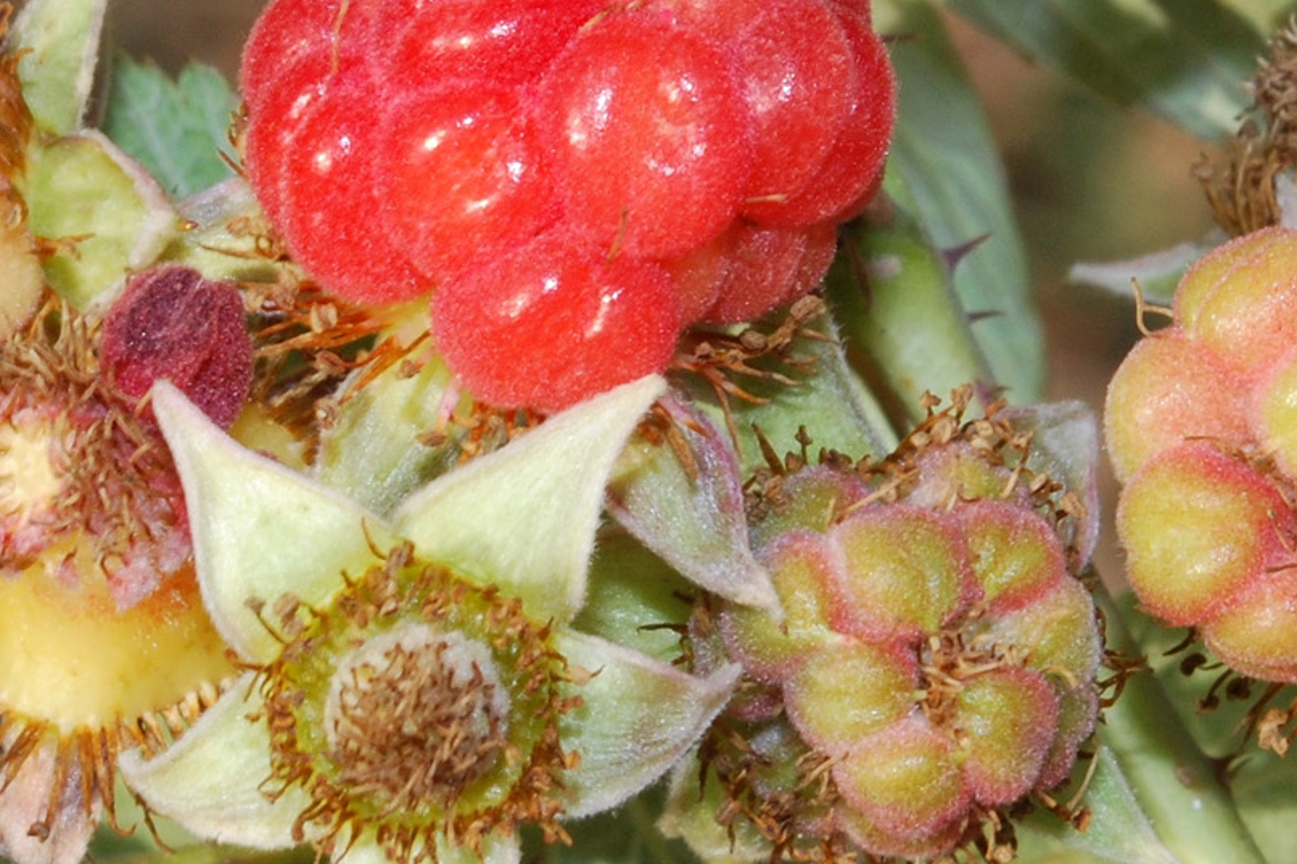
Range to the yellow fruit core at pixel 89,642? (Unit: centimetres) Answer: 7.5 centimeters
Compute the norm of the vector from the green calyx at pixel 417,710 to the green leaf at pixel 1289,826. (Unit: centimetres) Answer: 3.4 centimeters
